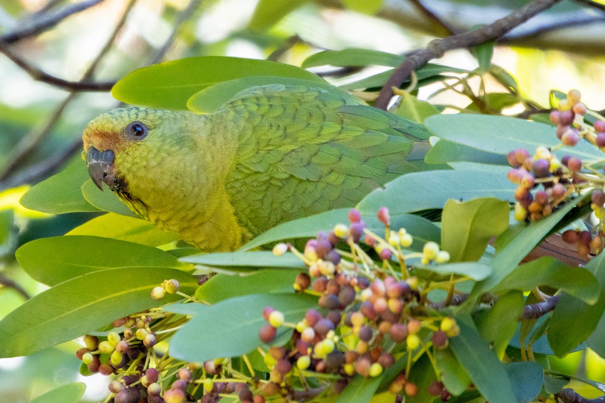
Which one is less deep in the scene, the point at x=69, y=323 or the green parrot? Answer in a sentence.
The point at x=69, y=323 is closer to the camera.
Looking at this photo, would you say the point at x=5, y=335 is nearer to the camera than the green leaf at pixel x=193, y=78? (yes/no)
yes
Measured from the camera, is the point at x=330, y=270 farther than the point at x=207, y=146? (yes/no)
no
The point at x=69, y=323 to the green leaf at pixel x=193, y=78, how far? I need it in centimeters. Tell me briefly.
16.1 cm
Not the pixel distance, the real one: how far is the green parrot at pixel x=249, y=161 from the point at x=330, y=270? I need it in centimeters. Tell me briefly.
17.9 cm
